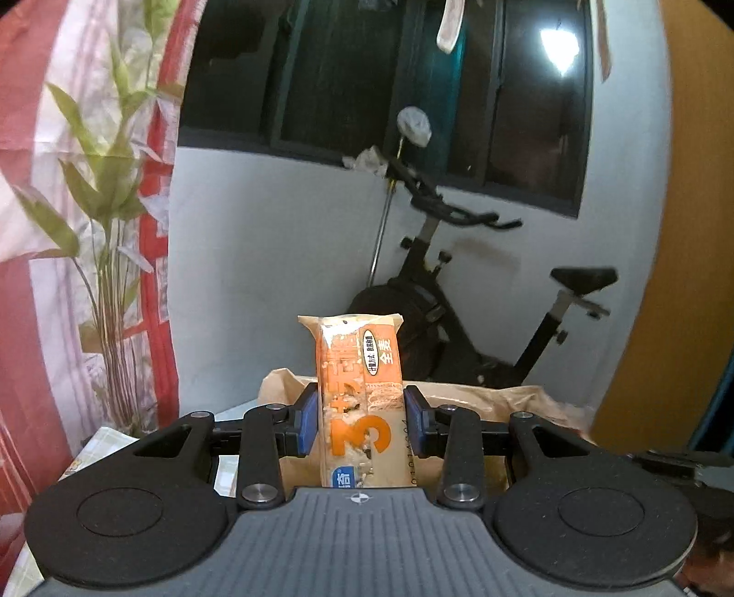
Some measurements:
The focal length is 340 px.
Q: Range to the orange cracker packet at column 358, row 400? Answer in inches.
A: About 5.5 inches.
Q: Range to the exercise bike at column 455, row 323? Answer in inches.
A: About 49.3 inches.
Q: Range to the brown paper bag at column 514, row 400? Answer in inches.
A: About 13.6 inches.
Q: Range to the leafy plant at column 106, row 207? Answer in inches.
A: About 16.5 inches.
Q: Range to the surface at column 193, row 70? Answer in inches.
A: About 34.8 inches.
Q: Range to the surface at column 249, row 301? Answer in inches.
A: About 47.3 inches.
